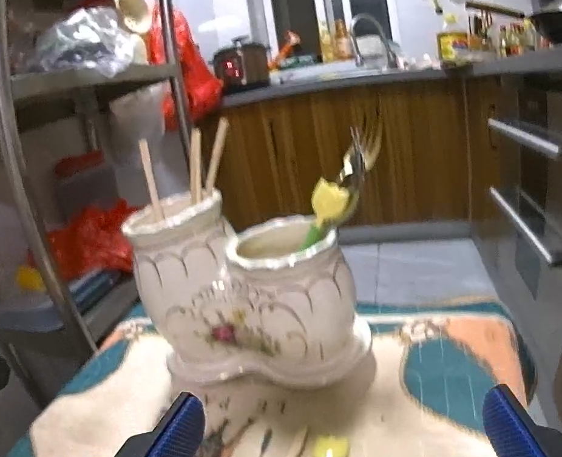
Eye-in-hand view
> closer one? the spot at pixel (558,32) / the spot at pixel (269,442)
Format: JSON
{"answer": "spot at pixel (269,442)"}
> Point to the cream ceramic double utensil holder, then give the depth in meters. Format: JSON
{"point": [254, 305], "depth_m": 0.247}
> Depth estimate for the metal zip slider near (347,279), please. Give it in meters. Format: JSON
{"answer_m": null}
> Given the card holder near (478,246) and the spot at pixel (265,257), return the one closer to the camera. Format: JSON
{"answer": null}
